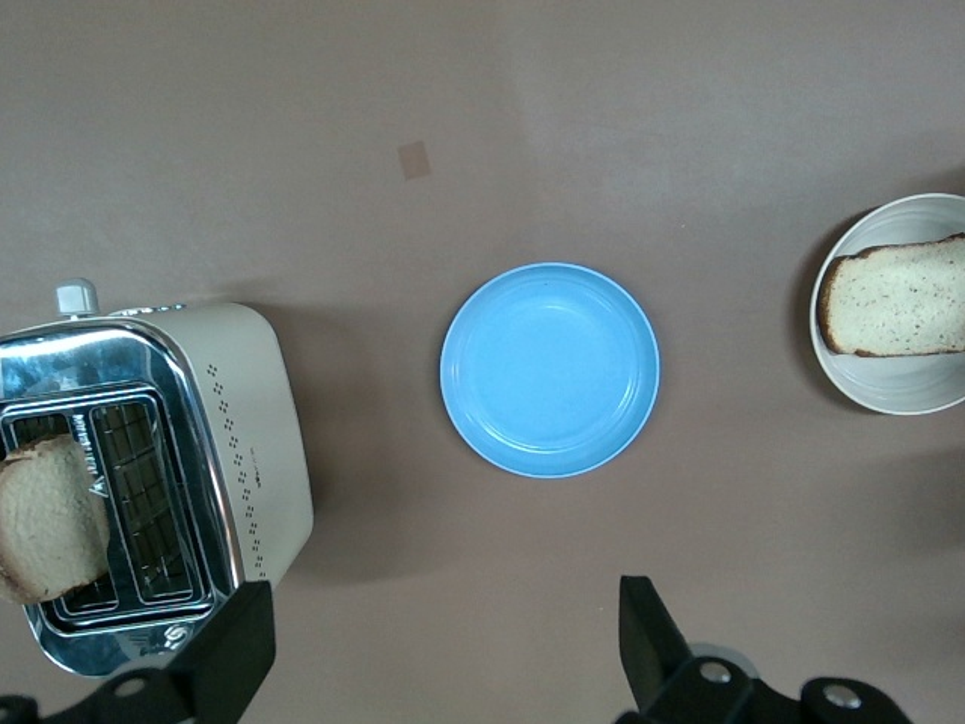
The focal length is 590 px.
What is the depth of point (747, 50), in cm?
50.5
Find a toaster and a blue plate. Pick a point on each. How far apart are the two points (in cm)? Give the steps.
Toaster: at (172, 395), depth ≈ 37.1 cm
Blue plate: at (551, 358), depth ≈ 54.5 cm
Offset across the image ≈ 26.2 cm
Depth offset = 54.5 - 37.1 = 17.4 cm
Straight-line distance = sqrt(offset across the image^2 + depth offset^2) = sqrt(26.2^2 + 17.4^2) = 31.5 cm
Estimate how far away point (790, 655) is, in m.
0.606
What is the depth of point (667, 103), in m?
0.513
